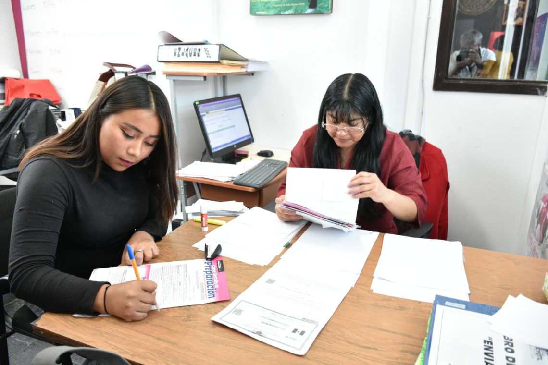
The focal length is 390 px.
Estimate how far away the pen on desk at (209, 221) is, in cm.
140.5
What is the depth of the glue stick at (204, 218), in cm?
135.1
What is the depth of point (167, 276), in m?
1.021
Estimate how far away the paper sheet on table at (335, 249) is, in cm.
121.3
